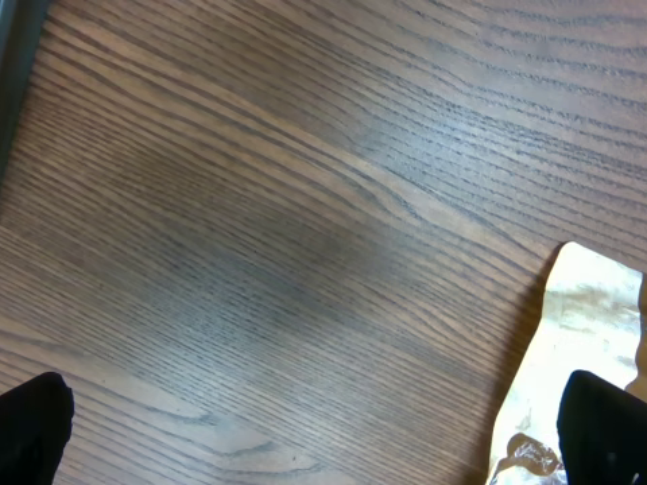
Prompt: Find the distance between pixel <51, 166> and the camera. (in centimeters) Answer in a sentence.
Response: The depth of pixel <51, 166> is 21.0 cm.

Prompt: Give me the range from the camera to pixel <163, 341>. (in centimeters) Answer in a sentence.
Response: In camera coordinates, pixel <163, 341> has a depth of 23.1 cm.

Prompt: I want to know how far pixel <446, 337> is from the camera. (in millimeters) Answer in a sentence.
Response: The camera is separated from pixel <446, 337> by 232 mm.

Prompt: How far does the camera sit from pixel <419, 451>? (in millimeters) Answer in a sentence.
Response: Pixel <419, 451> is at a depth of 247 mm.

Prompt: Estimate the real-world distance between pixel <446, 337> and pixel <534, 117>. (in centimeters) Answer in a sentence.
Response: The segment joining pixel <446, 337> and pixel <534, 117> has a length of 11.6 cm.

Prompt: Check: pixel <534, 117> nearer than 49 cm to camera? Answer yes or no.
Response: yes

